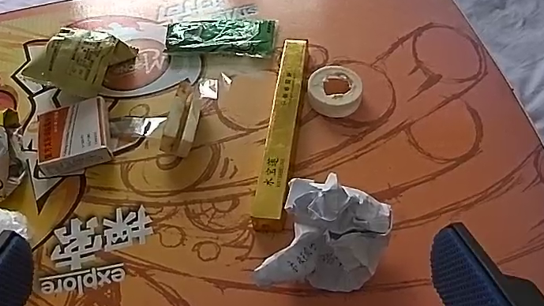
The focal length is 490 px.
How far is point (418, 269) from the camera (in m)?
0.252
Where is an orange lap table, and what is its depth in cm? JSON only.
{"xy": [474, 207], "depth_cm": 27.3}
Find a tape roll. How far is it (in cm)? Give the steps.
Pixel: (335, 89)
Opposite edges: (306, 91), (363, 91)
Apparent span = 363 − 306 = 57 px
Actual span ≈ 4.0 cm
Depth = focal length × actual span / apparent span = 490 × 4.0 / 57 = 34.4 cm
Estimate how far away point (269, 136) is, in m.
0.312
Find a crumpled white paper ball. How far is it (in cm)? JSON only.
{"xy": [328, 234], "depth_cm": 23.3}
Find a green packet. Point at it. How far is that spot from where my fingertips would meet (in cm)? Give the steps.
Where the fingertips would meet: pixel (239, 228), depth ≈ 12.9 cm
Green packet: pixel (222, 35), depth ≈ 39.2 cm
Forward = object depth − fingertip depth = 39.2 − 12.9 = 26.3 cm
Right of the fingertips ≈ -1.2 cm
Down from the fingertips ≈ -8.4 cm
Total distance = √(forward² + right² + down²) = √(26.3² + (-1.2)² + (-8.4)²) = 27.6 cm
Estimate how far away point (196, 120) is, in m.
0.320
